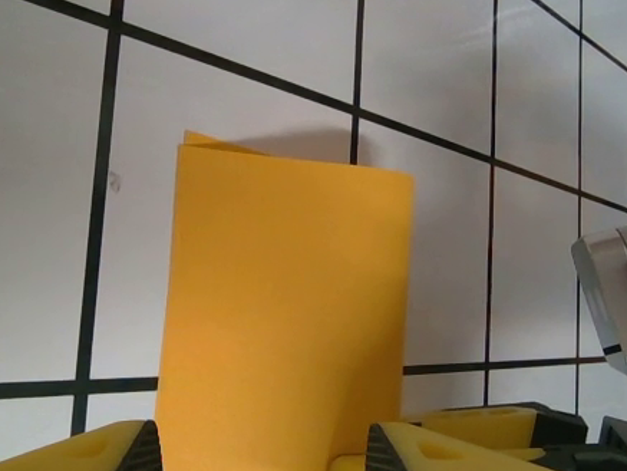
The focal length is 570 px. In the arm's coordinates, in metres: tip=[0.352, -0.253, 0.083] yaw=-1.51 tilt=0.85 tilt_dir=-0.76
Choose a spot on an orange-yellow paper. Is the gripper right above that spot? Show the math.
Orange-yellow paper: pixel (291, 250)
Spot straight below the gripper: (84, 384)
Offset right in the picture ≈ 0.060 m
Offset up in the picture ≈ 0.036 m
Picture right, in the arm's axes = (cos(yaw), sin(yaw)) = (cos(-1.51), sin(-1.51)) = (0.061, -0.998)
Picture up, in the arm's axes = (-sin(yaw), cos(yaw)) = (0.998, 0.061)
Move = offset right × picture right + offset up × picture up = 0.060 × (0.061, -0.998) + 0.036 × (0.998, 0.061) = (0.040, -0.058) m
Target = tip + move = (0.352, -0.253) + (0.040, -0.058) = (0.392, -0.311) m
Length of the move = √(0.040² + (-0.058)²) = 0.070 m
Lined up (within 0.02 m)? 0.070 ≥ 0.02, so no
